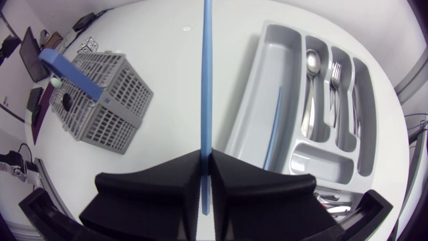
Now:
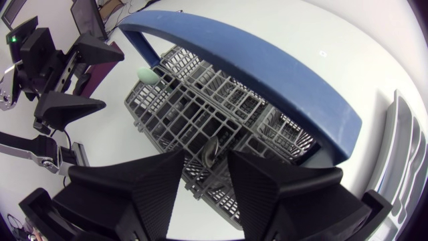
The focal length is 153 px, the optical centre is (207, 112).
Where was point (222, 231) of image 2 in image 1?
hidden
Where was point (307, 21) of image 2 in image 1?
[182, 9]
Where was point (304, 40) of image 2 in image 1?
[173, 25]
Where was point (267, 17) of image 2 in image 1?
[150, 19]
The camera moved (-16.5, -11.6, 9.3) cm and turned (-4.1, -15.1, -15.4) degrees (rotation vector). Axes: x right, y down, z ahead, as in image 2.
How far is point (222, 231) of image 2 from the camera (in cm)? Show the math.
In image 1: hidden, so can't triangulate
Depth ≈ 19.3 cm
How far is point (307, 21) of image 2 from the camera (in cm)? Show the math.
In image 1: (182, 9)
Lens distortion: too large to triangulate
Depth ≈ 31.4 cm
